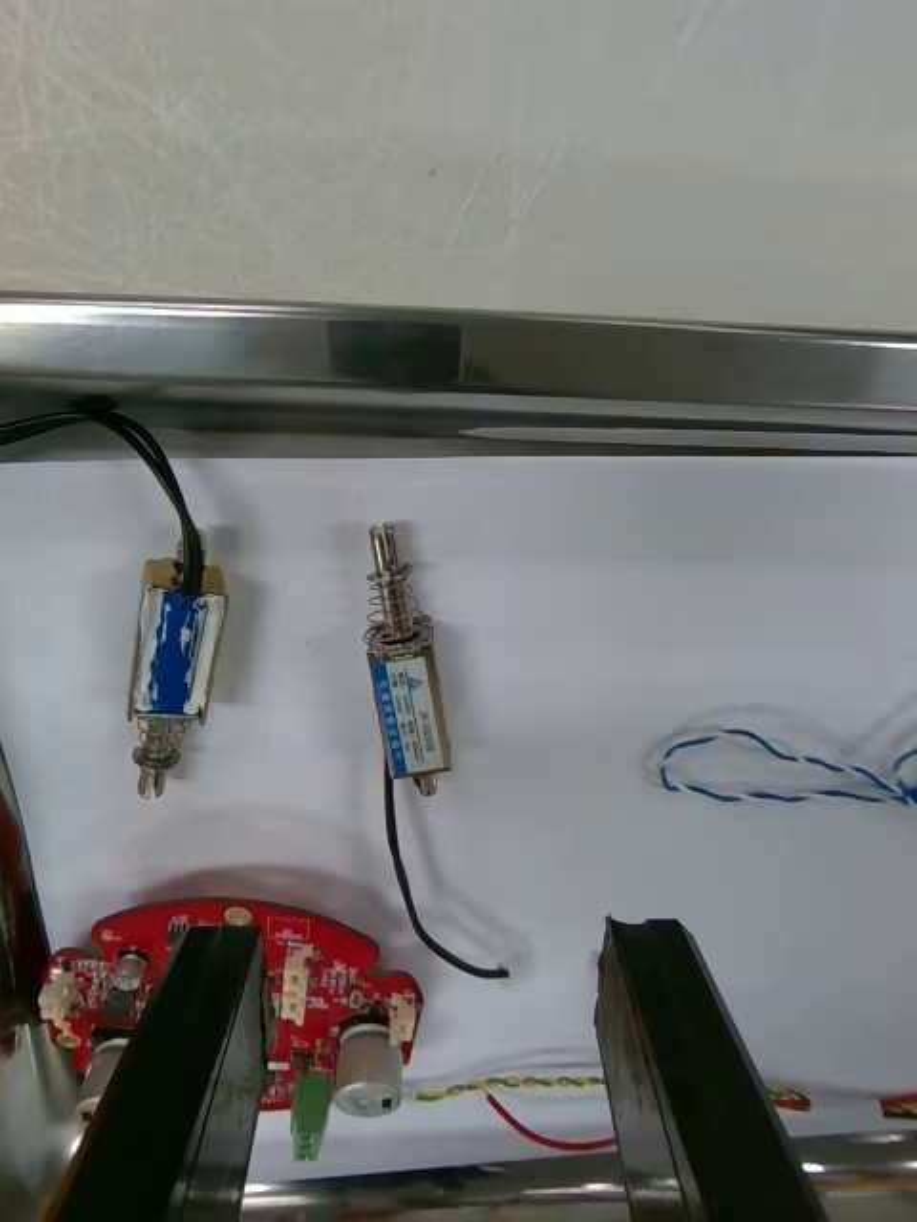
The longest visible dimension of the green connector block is 0.022 meters.
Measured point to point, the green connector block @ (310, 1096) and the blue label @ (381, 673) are 0.126 meters apart.
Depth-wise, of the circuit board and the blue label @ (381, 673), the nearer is the blue label.
